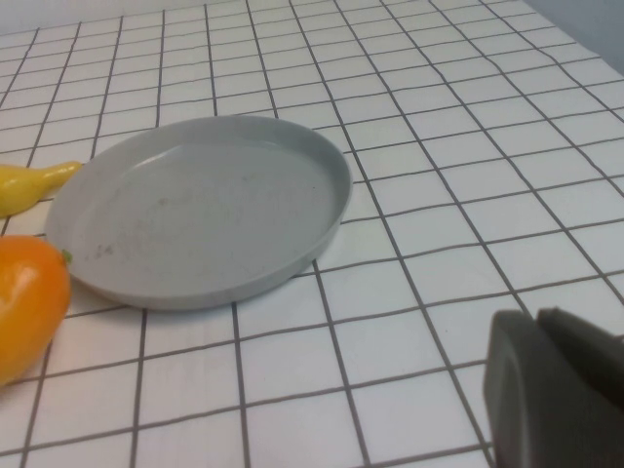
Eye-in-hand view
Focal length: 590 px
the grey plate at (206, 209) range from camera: 40.2 cm
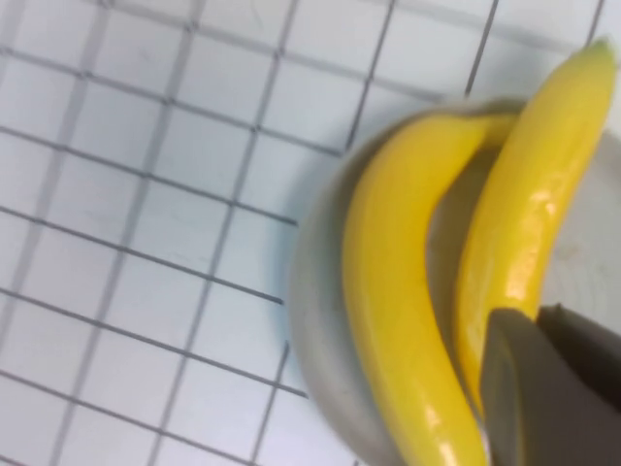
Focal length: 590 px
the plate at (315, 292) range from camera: 29.3 cm
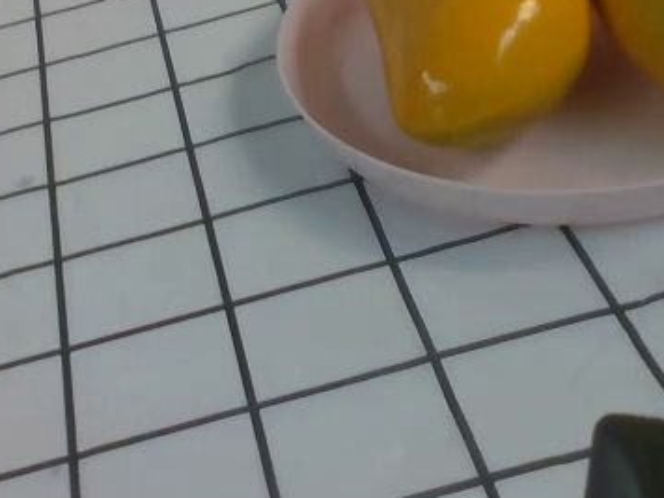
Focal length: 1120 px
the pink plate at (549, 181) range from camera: 33.5 cm
